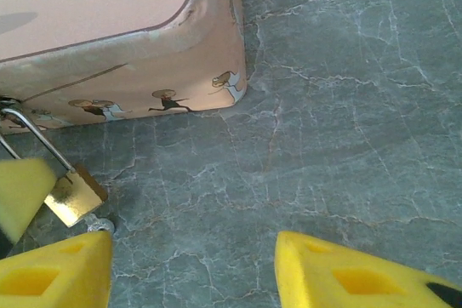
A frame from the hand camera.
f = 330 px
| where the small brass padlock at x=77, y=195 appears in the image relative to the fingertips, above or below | Above |
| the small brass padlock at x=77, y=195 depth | 17.2 cm |
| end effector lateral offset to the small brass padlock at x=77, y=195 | Left by 6.1 cm |
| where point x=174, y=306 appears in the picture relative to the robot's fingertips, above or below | Below |
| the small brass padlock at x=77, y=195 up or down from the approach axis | Down |
